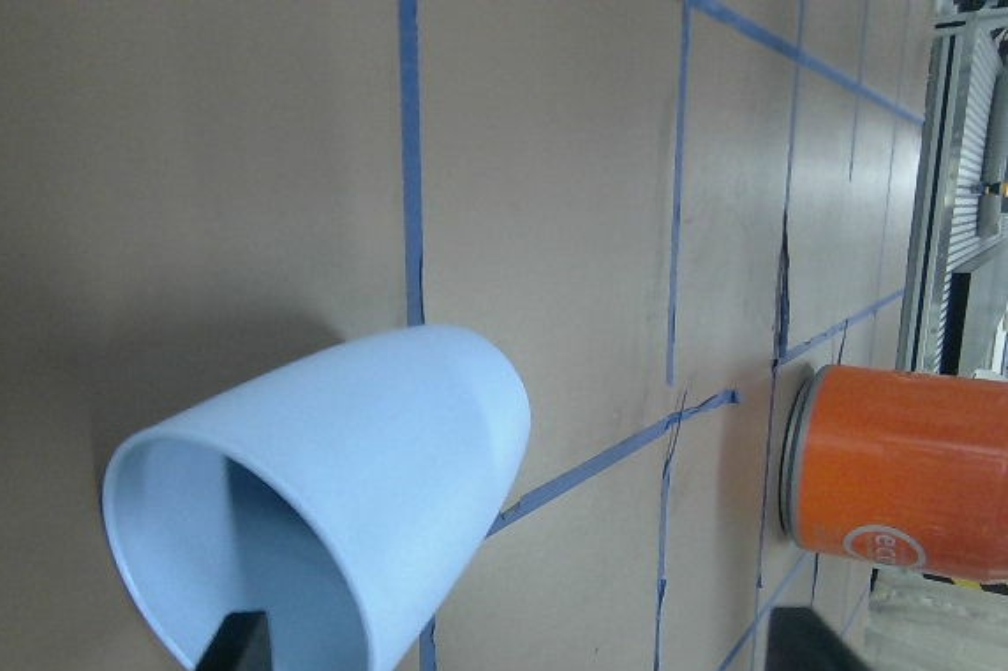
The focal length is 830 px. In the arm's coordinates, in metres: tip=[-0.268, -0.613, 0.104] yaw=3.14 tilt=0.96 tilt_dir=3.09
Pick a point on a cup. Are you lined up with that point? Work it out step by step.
Cup: at (325, 497)
Where the gripper would land, going straight down: (398, 581)
Gap right in the picture: about -0.013 m
Gap up in the picture: about 0.022 m
Picture right, in the arm's axes = (cos(yaw), sin(yaw)) = (cos(3.14), sin(3.14)) = (-1.000, 0.002)
Picture up, in the arm's axes = (-sin(yaw), cos(yaw)) = (-0.002, -1.000)
Move = gap right * picture right + gap up * picture up = -0.013 * (-1.000, 0.002) + 0.022 * (-0.002, -1.000) = (0.013, -0.022) m
Goal = tip + move = (-0.268, -0.613) + (0.013, -0.022) = (-0.255, -0.635) m
Length of the move = sqrt(0.013^2 + (-0.022)^2) = 0.026 m
Lined up (within 0.02 m)? 0.026 >= 0.02, so no
